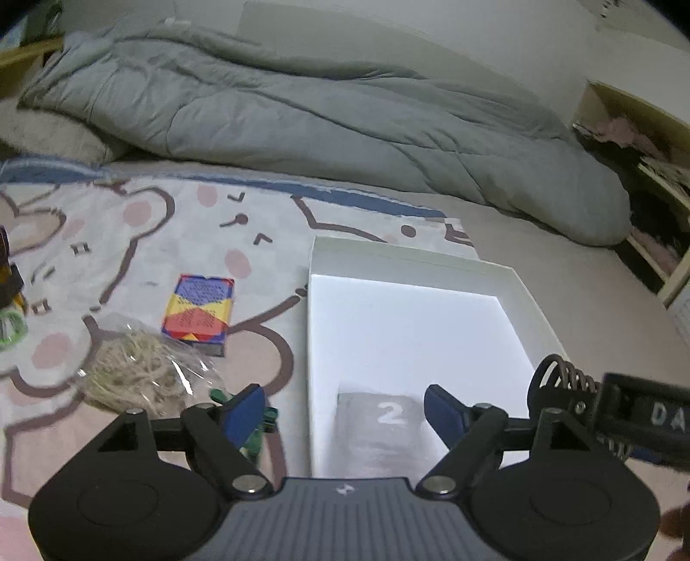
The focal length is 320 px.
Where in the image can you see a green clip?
(255, 436)

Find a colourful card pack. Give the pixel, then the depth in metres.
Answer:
(199,313), 0.269 metres

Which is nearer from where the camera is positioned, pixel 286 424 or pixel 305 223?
pixel 286 424

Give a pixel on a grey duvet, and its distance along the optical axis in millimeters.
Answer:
[302, 125], 553 millimeters

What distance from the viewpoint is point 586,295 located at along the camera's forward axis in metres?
0.55

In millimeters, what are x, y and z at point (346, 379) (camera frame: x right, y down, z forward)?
(2, 56, 274)

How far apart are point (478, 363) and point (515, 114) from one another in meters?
0.97

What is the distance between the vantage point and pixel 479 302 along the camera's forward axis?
1.311 feet

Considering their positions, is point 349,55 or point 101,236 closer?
point 101,236

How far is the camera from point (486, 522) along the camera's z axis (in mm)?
46

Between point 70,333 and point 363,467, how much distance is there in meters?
0.29

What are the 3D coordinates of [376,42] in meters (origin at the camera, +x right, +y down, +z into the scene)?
(0.108, -0.910, 0.785)

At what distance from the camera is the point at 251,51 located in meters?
0.61

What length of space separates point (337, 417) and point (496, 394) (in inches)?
6.81

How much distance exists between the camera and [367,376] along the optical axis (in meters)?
0.28

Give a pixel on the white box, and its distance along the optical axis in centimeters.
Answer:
(410, 255), 36.6 centimeters

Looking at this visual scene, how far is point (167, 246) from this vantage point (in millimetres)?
334

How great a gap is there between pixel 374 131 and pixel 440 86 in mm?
452

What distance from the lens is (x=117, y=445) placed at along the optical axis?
7.3 centimetres

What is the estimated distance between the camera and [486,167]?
2.128 ft

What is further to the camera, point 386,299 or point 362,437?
point 386,299
